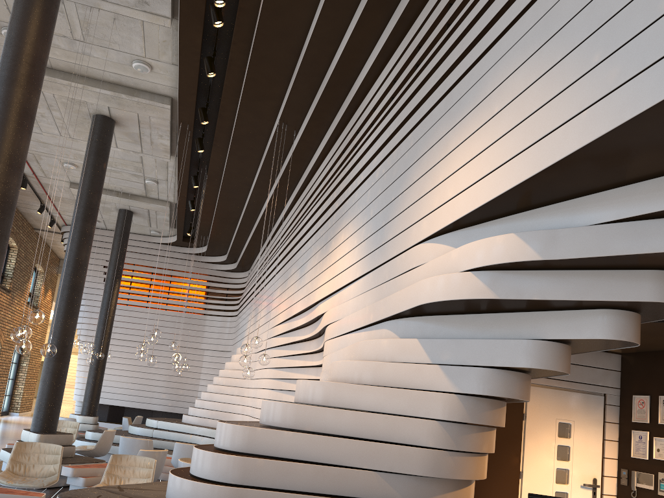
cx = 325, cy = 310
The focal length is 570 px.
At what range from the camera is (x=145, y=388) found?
17206 mm

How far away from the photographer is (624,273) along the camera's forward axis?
3021 millimetres

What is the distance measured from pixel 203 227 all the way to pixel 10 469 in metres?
9.50

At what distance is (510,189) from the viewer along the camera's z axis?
10.1 ft

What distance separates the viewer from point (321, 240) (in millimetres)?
7394

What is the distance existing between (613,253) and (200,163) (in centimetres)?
971

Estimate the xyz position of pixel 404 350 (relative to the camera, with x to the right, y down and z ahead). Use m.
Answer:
(0.56, 0.28, 4.00)

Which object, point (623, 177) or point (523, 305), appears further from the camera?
point (523, 305)

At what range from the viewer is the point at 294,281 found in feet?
28.9

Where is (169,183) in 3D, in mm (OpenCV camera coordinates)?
(-3529, -2877, 12950)

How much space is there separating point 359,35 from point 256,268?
9.57 meters

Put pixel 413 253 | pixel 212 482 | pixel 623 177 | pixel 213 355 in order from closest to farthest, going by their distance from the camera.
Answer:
1. pixel 623 177
2. pixel 212 482
3. pixel 413 253
4. pixel 213 355

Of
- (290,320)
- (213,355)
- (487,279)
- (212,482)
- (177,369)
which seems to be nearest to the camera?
(487,279)

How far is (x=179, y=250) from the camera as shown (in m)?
17.7

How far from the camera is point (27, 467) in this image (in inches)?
274

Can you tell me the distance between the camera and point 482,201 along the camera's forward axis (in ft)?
11.0

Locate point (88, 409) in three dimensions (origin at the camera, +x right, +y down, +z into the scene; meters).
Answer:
(-5.78, 2.41, 13.95)

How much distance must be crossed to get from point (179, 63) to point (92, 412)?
9.32 m

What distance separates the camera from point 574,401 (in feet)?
19.0

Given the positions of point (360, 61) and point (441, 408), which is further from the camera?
point (360, 61)

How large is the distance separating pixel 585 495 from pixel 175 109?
8.16 metres

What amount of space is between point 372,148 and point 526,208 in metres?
2.74

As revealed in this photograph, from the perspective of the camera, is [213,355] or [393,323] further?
[213,355]
